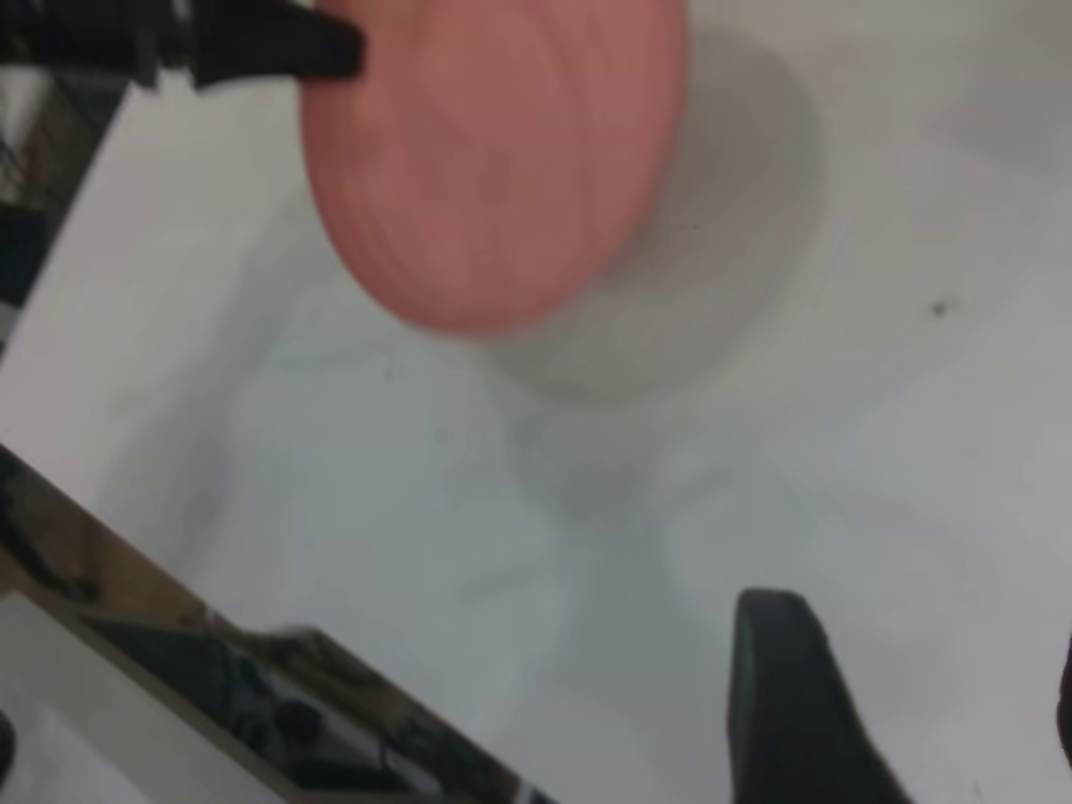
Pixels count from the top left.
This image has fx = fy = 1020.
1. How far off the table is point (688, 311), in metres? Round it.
0.00
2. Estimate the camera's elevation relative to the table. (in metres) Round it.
0.39
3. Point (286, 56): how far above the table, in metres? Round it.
0.17
